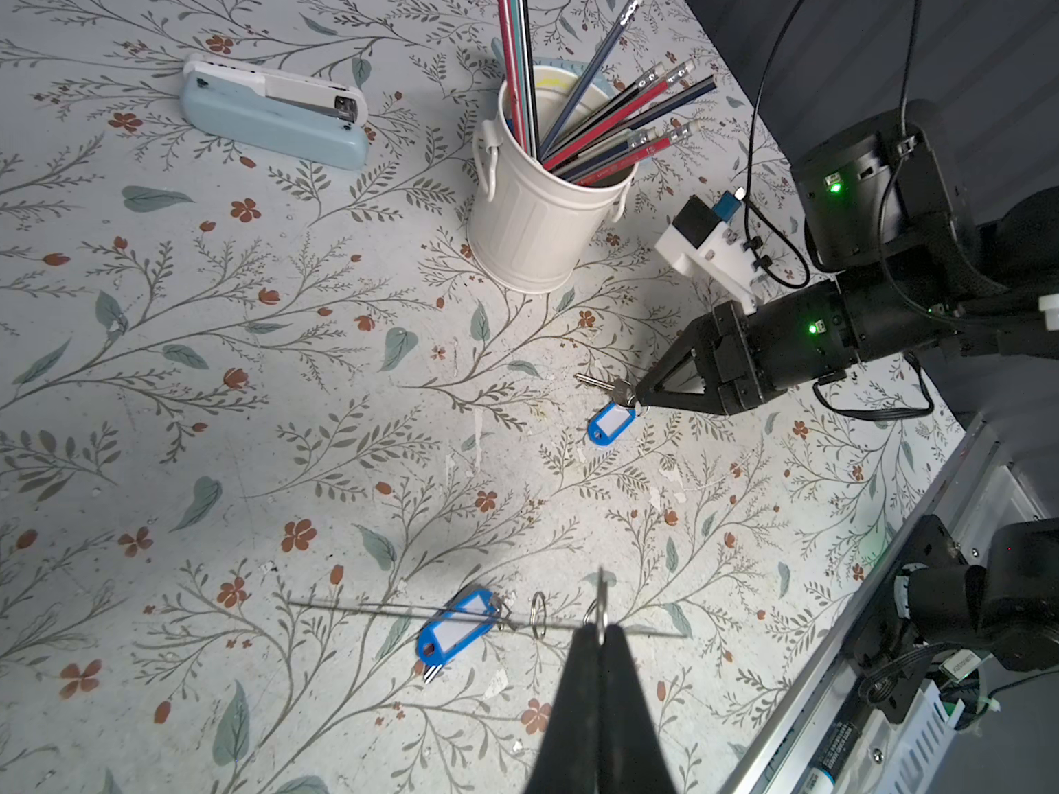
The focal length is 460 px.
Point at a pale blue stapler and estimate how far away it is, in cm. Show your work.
Location: (287, 112)
Opposite edges: (266, 148), (285, 72)
Apparent size = √((285 - 266)² + (148 - 72)²) = 78 px
Real size ≈ 5.0 cm
Depth = focal length · real size / apparent size = 460 · 5.0 / 78 = 29.5 cm
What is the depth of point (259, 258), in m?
0.296
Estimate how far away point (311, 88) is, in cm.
32.3
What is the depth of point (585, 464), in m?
0.345
